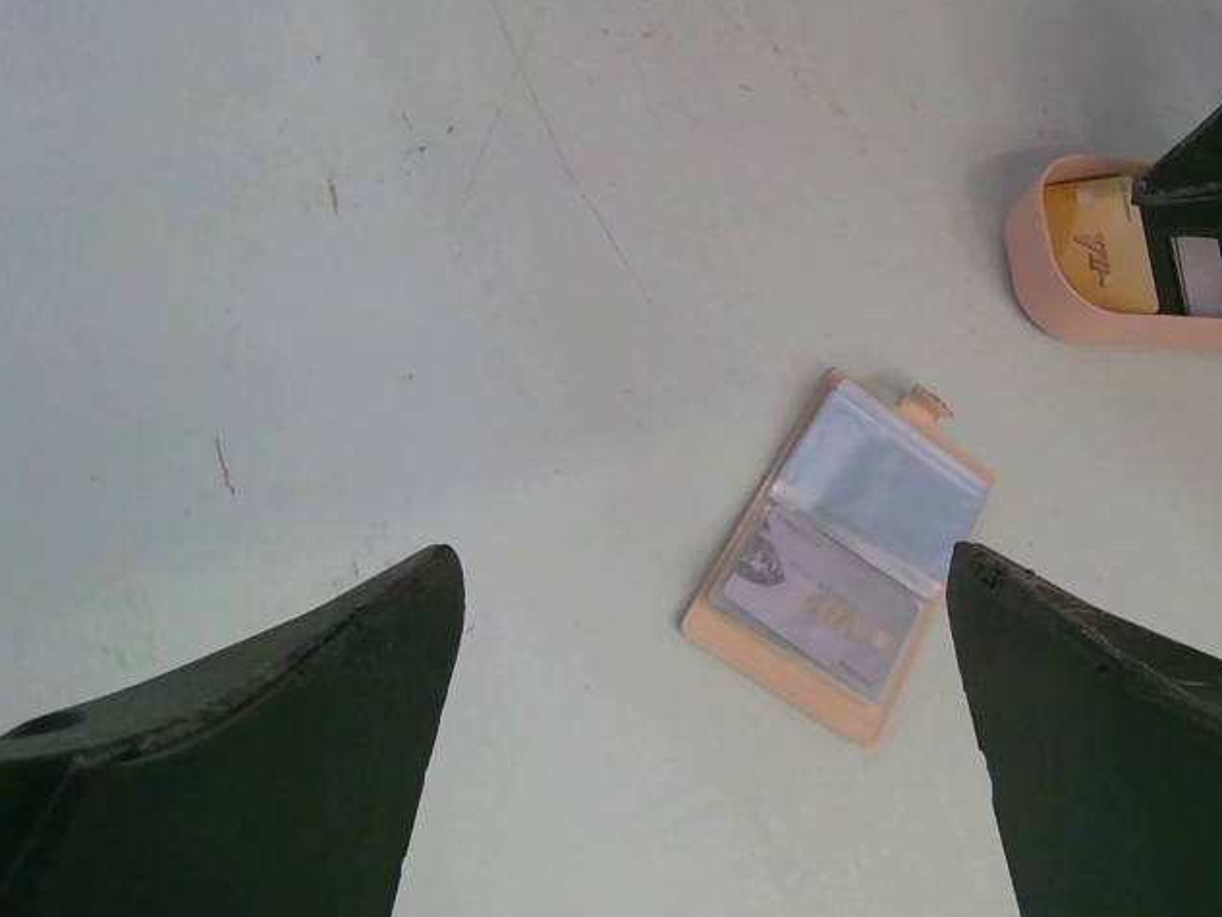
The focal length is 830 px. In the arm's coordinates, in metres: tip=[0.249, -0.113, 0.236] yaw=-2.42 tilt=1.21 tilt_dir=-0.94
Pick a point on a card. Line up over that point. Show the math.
Card: at (819, 597)
Going straight down, the gripper lands at: (587, 664)
Gap right in the picture ≈ 0.106 m
Gap up in the picture ≈ 0.031 m
Picture right, in the arm's axes = (cos(yaw), sin(yaw)) = (cos(-2.42), sin(-2.42)) = (-0.751, -0.661)
Picture up, in the arm's axes = (-sin(yaw), cos(yaw)) = (0.661, -0.751)
Move = gap right * picture right + gap up * picture up = 0.106 * (-0.751, -0.661) + 0.031 * (0.661, -0.751) = (-0.059, -0.093) m
Target = tip + move = (0.249, -0.113) + (-0.059, -0.093) = (0.190, -0.206) m
Length of the move = sqrt((-0.059)^2 + (-0.093)^2) = 0.110 m
Lined up before moving (within 0.02 m)? 0.110 >= 0.02, so no
